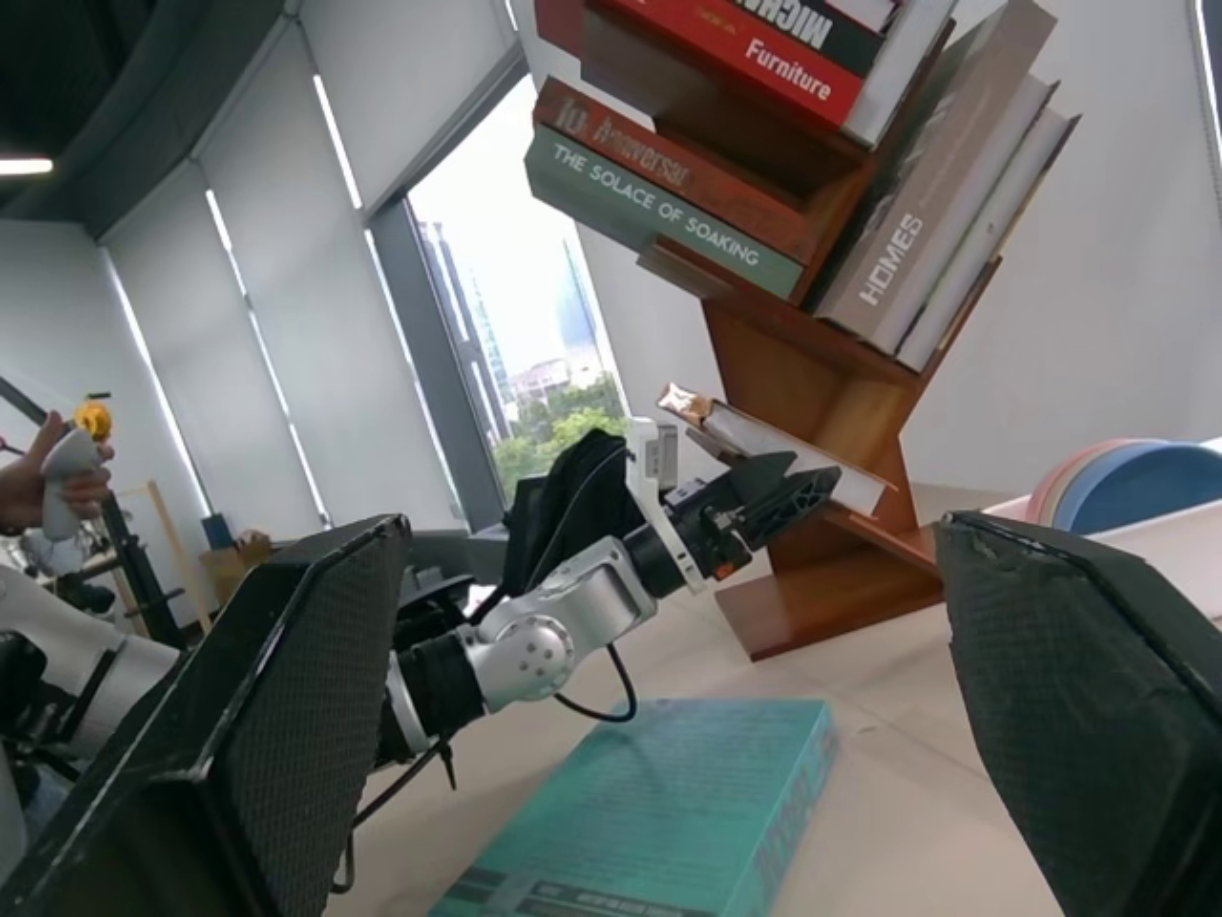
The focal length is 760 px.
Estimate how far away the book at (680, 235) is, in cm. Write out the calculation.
Real size ≈ 21.8 cm
Opposite edges: (527, 154), (790, 294)
Apparent size = sqrt((790 - 527)^2 + (294 - 154)^2) = 298 px
Distance from the camera = focal length * real size / apparent size = 760 * 21.8 / 298 = 55.6 cm
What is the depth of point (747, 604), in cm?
71.5
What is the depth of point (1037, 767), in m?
0.08
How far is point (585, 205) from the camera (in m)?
0.58
